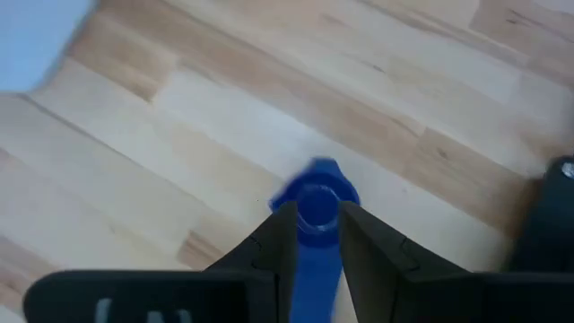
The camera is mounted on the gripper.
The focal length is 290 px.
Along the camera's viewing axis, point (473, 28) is 0.225 metres out.
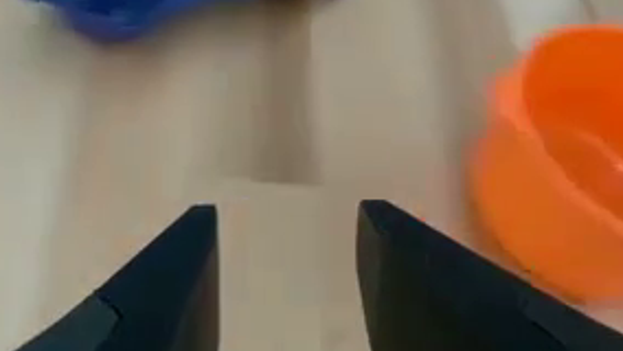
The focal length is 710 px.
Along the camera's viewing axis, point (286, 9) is 0.307 metres out.
